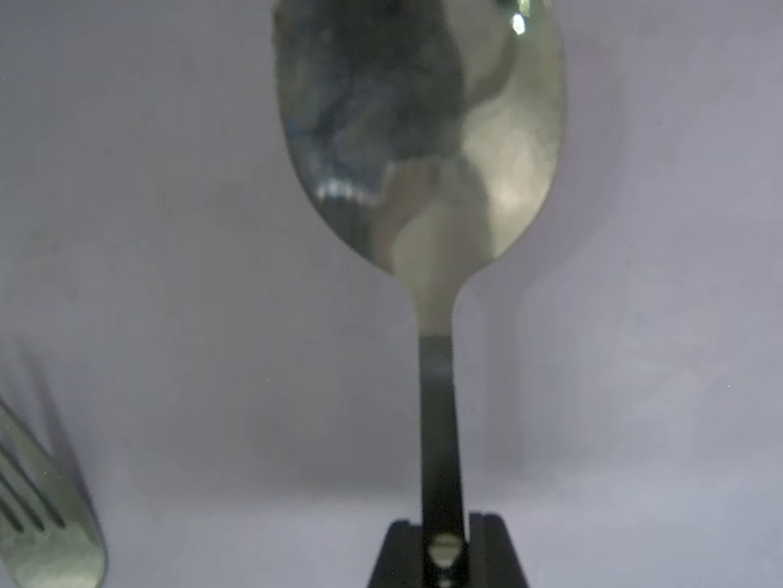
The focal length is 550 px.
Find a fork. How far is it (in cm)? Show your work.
Location: (32, 511)
Edges: (8, 570), (96, 525)
Size in the image = √((96 − 8)² + (570 − 525)²) = 99 px
Real size ≈ 2.2 cm
Distance from the camera = focal length × real size ÷ size in the image = 550 × 2.2 ÷ 99 = 12.2 cm
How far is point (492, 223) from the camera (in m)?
0.097
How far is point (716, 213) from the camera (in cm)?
10.4
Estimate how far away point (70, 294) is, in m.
0.112
